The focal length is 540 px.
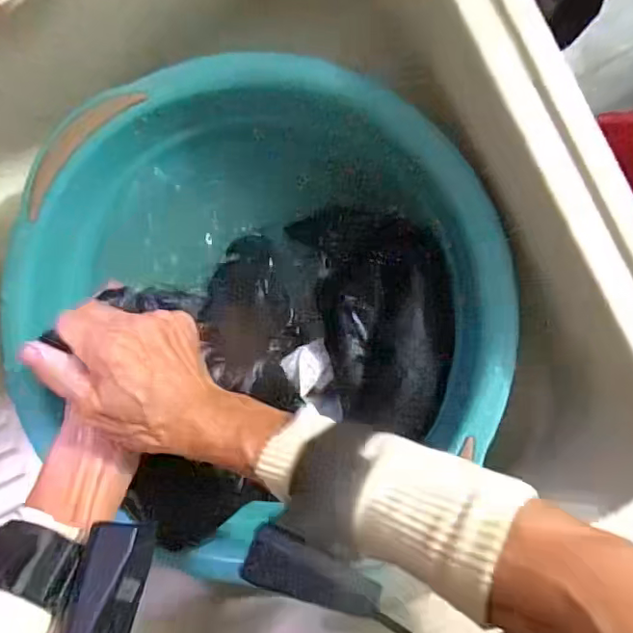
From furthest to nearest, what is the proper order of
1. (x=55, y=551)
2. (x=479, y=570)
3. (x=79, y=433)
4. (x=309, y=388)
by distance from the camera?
(x=309, y=388) > (x=79, y=433) > (x=55, y=551) > (x=479, y=570)

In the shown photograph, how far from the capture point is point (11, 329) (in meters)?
0.425

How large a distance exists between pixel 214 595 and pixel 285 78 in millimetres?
445

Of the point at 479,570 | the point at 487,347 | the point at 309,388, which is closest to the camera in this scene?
the point at 479,570

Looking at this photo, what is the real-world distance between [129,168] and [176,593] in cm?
37.4

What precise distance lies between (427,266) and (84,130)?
288 mm

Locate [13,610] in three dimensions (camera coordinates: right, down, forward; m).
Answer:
(-0.155, 0.151, 0.259)

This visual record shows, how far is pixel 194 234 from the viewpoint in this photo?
482 millimetres

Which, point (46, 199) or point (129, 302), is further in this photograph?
point (46, 199)

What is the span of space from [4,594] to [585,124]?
1.333ft

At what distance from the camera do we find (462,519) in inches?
9.23

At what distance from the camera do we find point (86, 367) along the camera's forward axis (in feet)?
0.941

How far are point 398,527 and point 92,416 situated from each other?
0.171 metres

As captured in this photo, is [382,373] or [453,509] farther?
[382,373]

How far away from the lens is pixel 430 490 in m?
0.246

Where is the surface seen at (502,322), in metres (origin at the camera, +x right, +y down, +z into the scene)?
(0.130, 0.006, 0.392)

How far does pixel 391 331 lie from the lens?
0.429 meters

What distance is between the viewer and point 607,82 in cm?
141.9

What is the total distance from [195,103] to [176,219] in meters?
0.095

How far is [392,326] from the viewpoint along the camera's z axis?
0.429 metres

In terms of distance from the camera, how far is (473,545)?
0.227 metres

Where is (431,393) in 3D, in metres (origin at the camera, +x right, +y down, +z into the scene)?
(0.085, 0.060, 0.411)

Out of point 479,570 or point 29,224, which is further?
point 29,224
